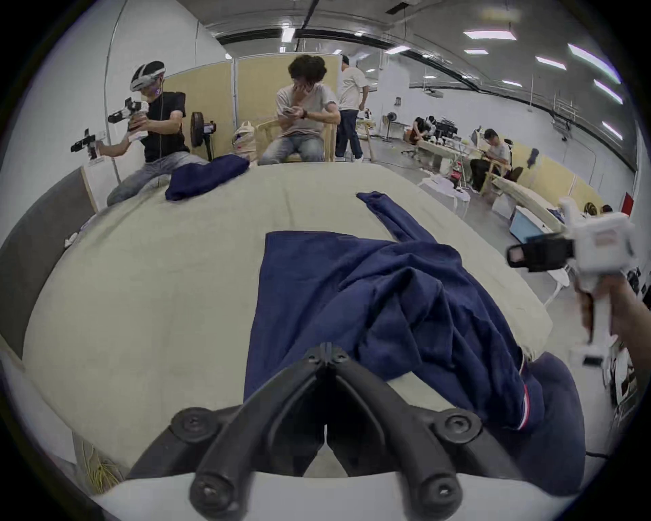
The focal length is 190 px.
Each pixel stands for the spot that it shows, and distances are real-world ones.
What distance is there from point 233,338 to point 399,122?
27.660 feet

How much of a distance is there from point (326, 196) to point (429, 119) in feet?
15.63

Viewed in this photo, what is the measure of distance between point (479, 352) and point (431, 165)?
4.42 meters

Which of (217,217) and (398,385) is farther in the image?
(217,217)

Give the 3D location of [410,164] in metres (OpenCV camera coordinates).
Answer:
(1.708, -1.950, 3.311)

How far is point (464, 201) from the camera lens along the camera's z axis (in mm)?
855

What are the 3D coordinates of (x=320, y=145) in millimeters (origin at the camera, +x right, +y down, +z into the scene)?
(-34, -798, 1171)

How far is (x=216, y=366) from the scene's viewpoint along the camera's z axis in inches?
8.36

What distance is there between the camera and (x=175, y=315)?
26.0cm

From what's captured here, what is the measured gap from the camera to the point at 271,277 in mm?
322

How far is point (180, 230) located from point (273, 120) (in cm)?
129.7

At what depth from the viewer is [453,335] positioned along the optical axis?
0.22 metres

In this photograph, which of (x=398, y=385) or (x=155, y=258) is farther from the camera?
(x=155, y=258)

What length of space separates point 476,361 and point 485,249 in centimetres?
41.7

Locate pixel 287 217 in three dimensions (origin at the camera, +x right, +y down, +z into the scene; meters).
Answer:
(-0.101, -0.118, 0.499)

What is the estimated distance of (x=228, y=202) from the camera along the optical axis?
57.0 centimetres

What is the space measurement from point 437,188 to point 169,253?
1.20m

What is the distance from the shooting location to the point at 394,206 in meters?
0.54

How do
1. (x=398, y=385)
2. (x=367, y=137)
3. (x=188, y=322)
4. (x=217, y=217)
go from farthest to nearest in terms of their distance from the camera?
(x=367, y=137)
(x=217, y=217)
(x=188, y=322)
(x=398, y=385)

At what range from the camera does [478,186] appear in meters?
2.43

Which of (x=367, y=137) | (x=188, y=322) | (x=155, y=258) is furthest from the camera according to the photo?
(x=367, y=137)

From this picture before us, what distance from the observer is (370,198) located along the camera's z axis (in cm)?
58.6

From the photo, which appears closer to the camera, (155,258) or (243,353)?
(243,353)
